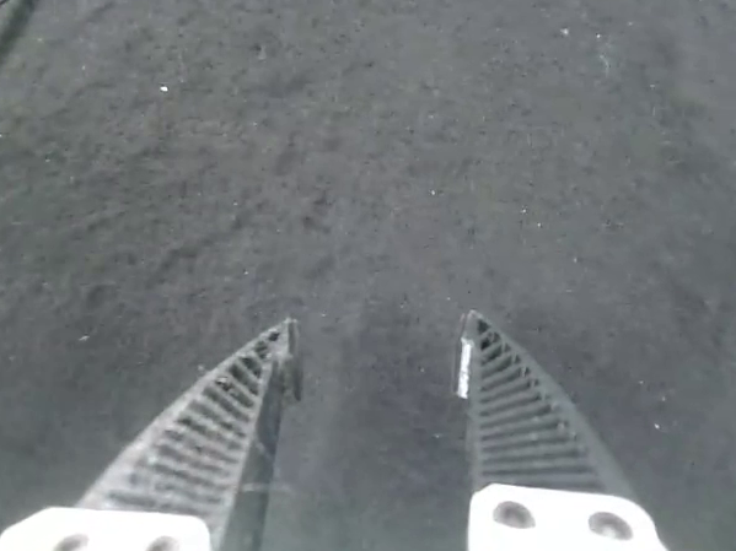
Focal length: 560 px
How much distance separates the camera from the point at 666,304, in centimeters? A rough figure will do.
Roughly 16 centimeters.

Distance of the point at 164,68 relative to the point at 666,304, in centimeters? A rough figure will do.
I get 16 centimeters.

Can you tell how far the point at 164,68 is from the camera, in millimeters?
Close to 165 millimeters.

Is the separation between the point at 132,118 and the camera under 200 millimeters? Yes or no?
Yes.

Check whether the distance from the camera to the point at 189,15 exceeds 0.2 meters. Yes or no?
No.

